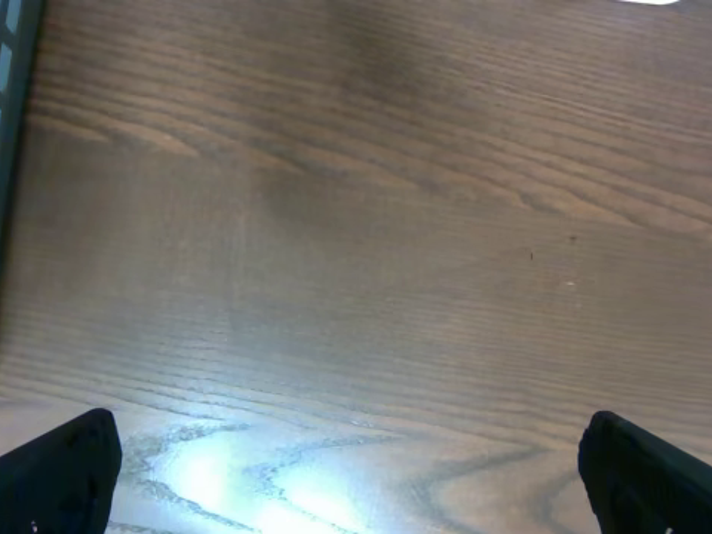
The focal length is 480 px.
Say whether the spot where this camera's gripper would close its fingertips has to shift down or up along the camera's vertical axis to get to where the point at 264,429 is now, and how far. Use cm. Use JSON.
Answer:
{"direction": "down", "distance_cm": 8.0}

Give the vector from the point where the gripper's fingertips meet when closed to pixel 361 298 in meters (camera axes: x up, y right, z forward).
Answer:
(0.011, 0.006, 0.256)

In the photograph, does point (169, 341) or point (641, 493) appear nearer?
point (641, 493)

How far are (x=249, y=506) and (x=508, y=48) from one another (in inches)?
15.47

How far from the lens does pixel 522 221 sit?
0.373m

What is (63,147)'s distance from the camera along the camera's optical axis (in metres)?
0.325

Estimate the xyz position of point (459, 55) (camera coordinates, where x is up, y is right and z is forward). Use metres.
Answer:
(0.164, 0.080, 0.373)

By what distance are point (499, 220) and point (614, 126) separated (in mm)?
128

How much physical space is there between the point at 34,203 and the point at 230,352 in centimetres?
16.5

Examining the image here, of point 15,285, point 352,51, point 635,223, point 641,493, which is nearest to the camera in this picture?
point 641,493

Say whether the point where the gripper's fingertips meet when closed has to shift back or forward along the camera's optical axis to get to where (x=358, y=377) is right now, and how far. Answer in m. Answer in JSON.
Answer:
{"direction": "forward", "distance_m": 0.252}

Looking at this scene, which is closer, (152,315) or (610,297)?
(152,315)

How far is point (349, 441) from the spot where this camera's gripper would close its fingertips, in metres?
0.265

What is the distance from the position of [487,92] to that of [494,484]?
0.977 ft

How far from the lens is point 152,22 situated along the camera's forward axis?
338 millimetres

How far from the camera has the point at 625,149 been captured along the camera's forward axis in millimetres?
391

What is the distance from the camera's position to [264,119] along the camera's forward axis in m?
0.347

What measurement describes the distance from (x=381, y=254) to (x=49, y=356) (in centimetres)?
23.7

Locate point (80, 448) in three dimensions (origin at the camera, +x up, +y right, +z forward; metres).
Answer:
(-0.032, -0.048, 0.082)

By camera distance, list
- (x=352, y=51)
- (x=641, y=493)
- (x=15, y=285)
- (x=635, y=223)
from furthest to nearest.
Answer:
(x=635, y=223) → (x=352, y=51) → (x=15, y=285) → (x=641, y=493)

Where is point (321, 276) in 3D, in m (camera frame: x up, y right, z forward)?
(-0.007, -0.025, 0.347)

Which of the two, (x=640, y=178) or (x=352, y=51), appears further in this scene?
(x=640, y=178)

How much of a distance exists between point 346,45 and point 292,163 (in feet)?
0.327

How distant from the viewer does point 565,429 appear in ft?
1.212

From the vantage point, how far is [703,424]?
0.387 metres

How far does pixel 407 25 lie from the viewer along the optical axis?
36.8 centimetres

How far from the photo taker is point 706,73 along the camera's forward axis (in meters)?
0.406
